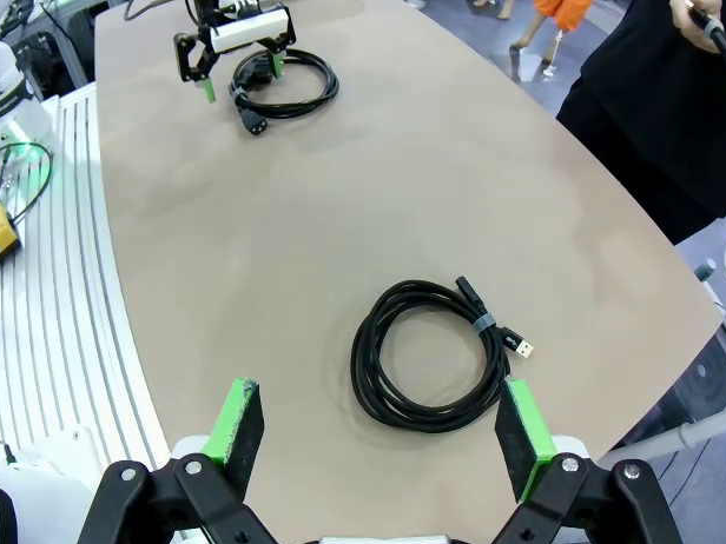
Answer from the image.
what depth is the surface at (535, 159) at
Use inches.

19.7 inches

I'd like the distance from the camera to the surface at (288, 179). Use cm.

46.2 centimetres

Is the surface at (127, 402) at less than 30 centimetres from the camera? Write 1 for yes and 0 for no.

0

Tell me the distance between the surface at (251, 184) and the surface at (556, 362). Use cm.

36.8 centimetres

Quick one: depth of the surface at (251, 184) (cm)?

45.7 centimetres

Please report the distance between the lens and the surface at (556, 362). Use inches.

14.3 inches

